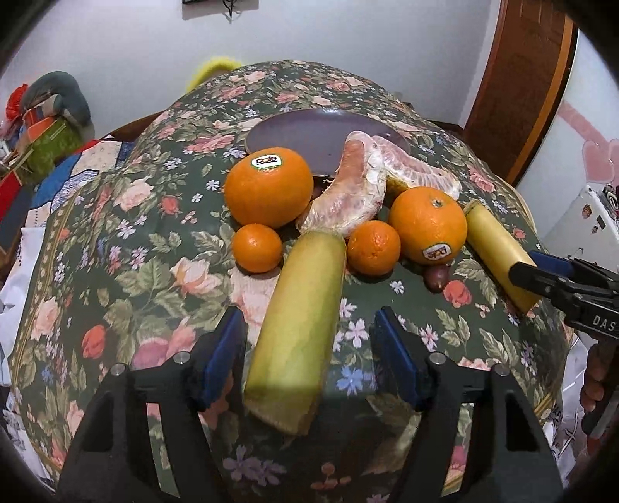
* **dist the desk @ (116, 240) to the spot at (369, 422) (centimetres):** 21.3
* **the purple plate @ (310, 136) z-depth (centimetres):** 27.4
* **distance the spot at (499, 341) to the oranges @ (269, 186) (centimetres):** 19.2
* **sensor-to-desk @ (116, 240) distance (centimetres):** 14.4
